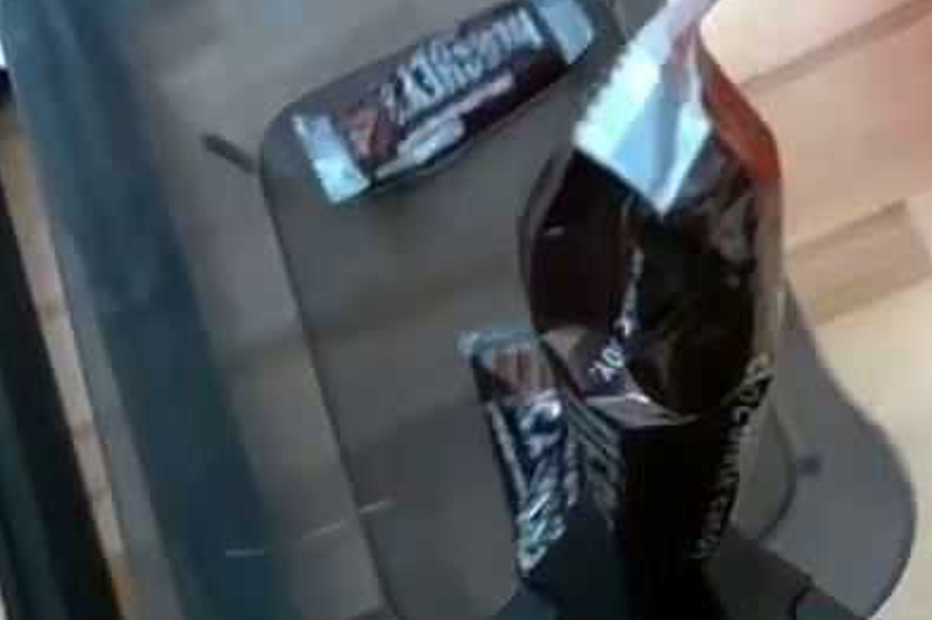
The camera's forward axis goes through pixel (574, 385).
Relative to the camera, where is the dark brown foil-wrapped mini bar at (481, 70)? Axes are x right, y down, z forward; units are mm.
(-26, -90, 218)
